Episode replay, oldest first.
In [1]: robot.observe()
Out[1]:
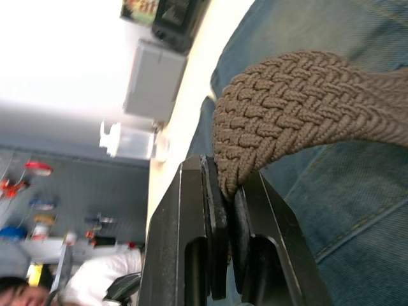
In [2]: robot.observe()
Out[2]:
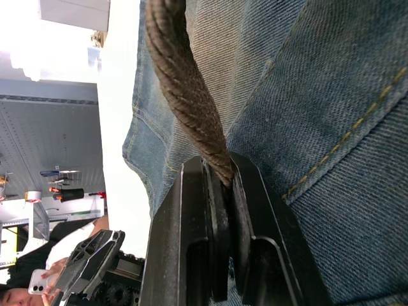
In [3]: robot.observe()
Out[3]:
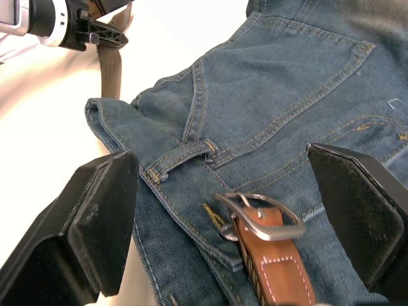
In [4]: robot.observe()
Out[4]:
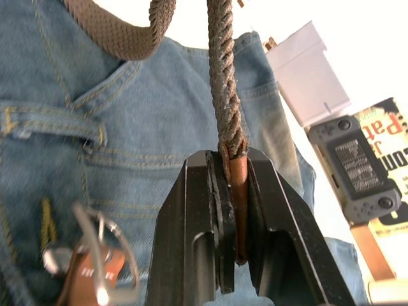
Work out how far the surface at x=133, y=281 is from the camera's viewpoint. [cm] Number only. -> 13.1
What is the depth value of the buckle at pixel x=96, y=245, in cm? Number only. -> 11.2
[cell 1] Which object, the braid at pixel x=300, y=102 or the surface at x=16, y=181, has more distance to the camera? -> surface at x=16, y=181
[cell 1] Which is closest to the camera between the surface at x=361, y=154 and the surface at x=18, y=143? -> surface at x=361, y=154
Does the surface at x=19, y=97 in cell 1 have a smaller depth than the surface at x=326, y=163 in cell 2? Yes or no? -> No
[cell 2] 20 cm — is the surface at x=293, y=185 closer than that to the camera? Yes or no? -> Yes
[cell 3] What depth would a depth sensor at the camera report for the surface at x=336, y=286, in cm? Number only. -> 12.3
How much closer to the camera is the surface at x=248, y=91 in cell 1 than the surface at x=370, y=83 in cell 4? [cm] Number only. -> 48.0
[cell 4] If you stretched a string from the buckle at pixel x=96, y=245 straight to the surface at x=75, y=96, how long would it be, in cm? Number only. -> 9.5
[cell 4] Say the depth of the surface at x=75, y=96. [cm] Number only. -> 15.7
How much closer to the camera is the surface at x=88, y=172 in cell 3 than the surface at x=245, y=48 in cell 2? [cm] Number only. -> 3.6
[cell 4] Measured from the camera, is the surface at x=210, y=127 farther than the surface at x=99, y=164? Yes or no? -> Yes
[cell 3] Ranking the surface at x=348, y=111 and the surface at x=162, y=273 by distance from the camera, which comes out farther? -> surface at x=348, y=111
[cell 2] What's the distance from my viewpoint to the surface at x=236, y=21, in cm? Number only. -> 11.3
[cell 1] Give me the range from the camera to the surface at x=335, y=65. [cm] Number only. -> 7.4
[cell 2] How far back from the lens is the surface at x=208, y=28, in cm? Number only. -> 13.3
